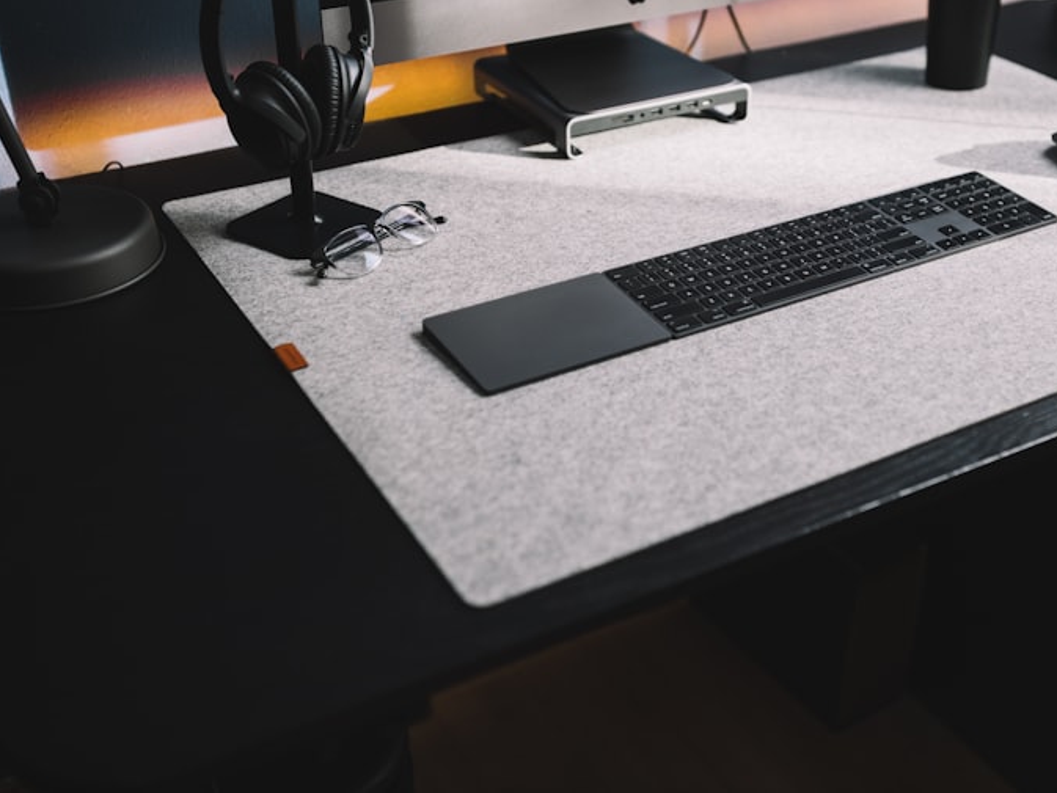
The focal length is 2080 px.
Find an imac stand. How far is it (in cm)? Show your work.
Position in the image: (605, 85)
Edges: (476, 79), (746, 88)
Apparent span = sqrt((746 - 476)^2 + (88 - 79)^2) = 270 px
Physical span ≈ 25.8 cm
Depth = focal length * physical span / apparent span = 2080 * 25.8 / 270 = 198.8 cm
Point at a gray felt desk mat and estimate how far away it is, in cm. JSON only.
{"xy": [778, 363], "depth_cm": 159.3}
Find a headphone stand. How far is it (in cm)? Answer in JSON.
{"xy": [303, 203], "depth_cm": 176.8}
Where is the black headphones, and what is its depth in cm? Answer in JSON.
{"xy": [274, 88], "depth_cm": 166.7}
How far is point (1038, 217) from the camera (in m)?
1.812
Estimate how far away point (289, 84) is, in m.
1.670
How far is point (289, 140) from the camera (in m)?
1.682
